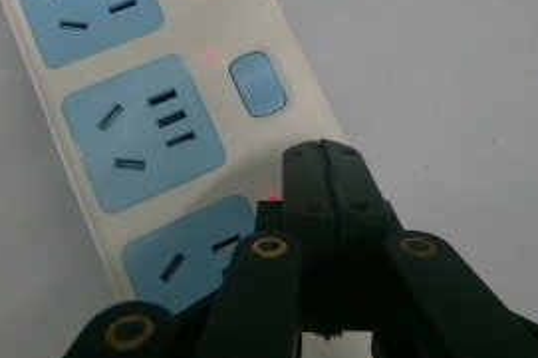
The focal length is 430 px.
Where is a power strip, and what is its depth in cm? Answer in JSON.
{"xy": [179, 94], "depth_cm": 11.6}
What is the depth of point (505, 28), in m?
0.160
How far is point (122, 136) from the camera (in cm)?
11.2
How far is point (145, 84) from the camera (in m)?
0.115
